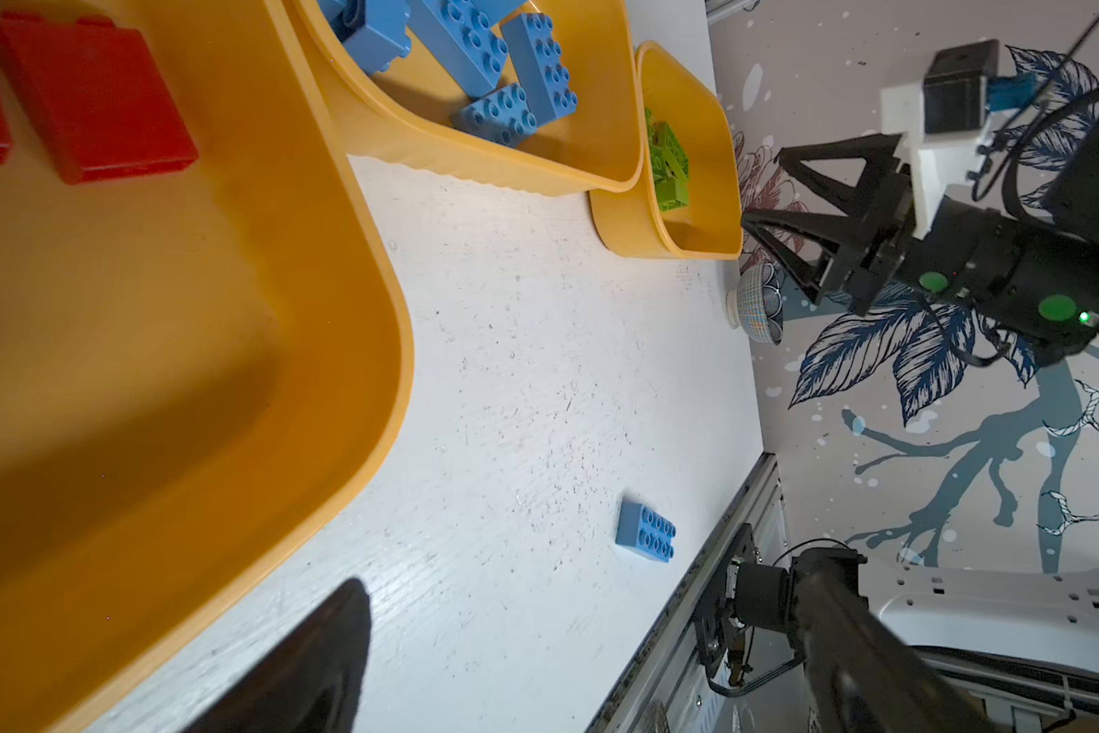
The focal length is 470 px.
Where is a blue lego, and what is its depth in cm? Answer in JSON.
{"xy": [450, 26], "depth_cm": 25.5}
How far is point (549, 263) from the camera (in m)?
0.345
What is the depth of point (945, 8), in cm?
62.2
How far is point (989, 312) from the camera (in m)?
0.291
